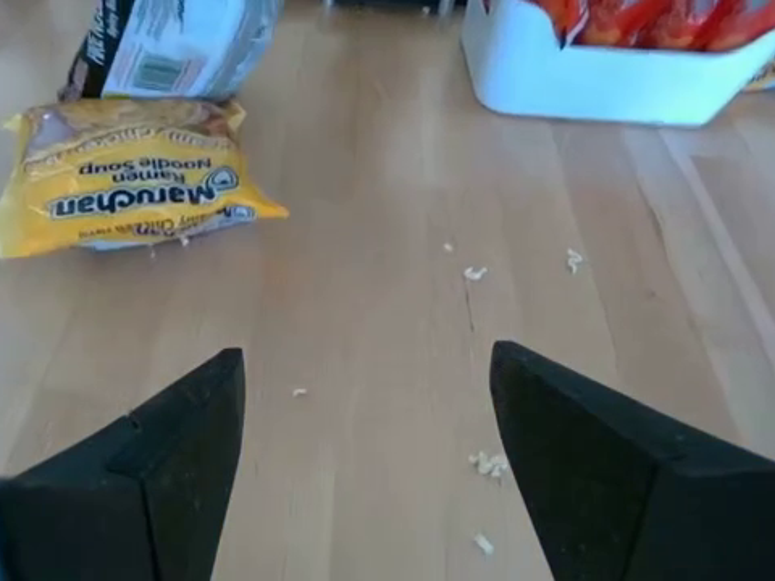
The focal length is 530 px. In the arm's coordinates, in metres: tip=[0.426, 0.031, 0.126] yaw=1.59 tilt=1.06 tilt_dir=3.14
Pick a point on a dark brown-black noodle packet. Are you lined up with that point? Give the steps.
Dark brown-black noodle packet: pixel (171, 45)
Spot straight below the gripper: (327, 547)
Offset right in the picture ≈ -0.087 m
Offset up in the picture ≈ 0.242 m
Picture right, in the arm's axes = (cos(yaw), sin(yaw)) = (cos(1.59), sin(1.59)) = (-0.019, 1.000)
Picture up, in the arm's axes = (-sin(yaw), cos(yaw)) = (-1.000, -0.019)
Move = offset right × picture right + offset up × picture up = -0.087 × (-0.019, 1.000) + 0.242 × (-1.000, -0.019) = (-0.240, -0.092) m
New position = tip + move = (0.426, 0.031) + (-0.240, -0.092) = (0.186, -0.061) m
Length of the move = √((-0.240)² + (-0.092)²) = 0.257 m
Lined up (within 0.02 m)? 0.257 ≥ 0.02, so no
